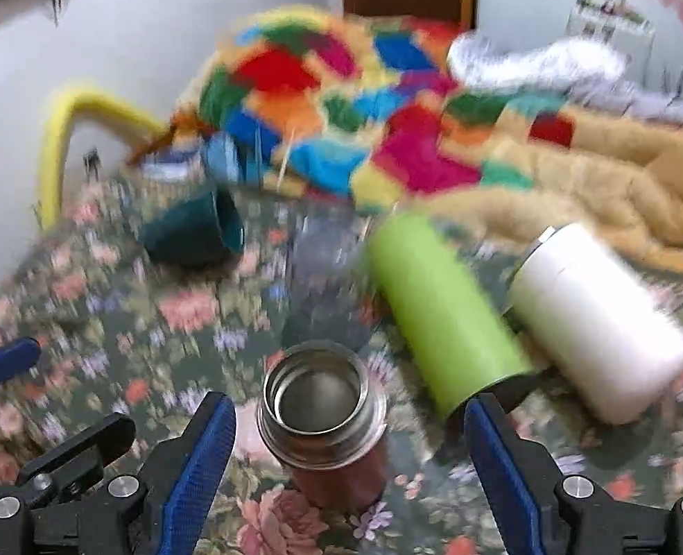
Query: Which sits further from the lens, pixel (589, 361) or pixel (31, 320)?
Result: pixel (31, 320)
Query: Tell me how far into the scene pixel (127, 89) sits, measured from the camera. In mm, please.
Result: 1342
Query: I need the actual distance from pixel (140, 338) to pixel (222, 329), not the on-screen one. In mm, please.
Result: 82
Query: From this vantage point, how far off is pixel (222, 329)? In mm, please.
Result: 357
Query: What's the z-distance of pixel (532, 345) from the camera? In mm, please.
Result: 314
